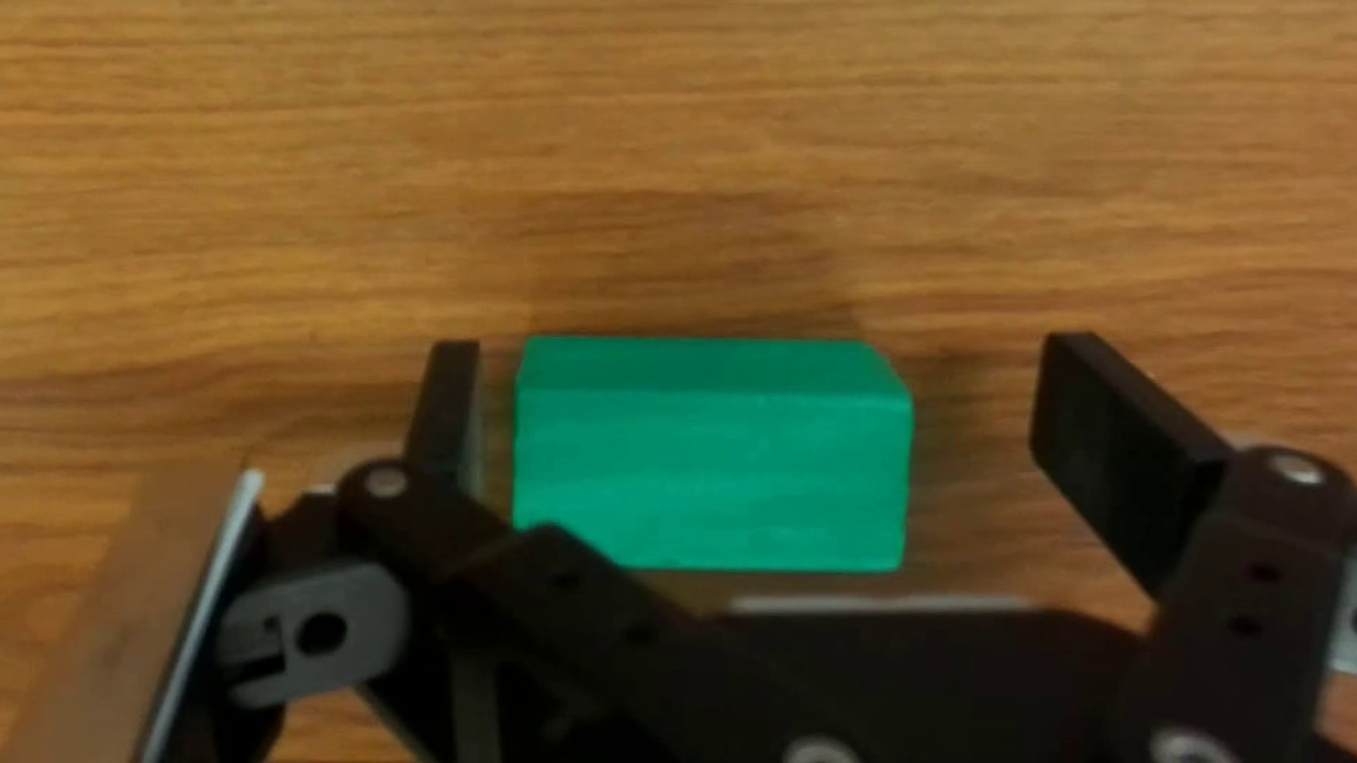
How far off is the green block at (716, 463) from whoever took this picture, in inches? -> The camera is 6.3 in from the green block at (716, 463).
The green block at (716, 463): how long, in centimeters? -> 6.1 cm end to end.
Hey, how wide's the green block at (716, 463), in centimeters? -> The green block at (716, 463): about 3.9 cm.
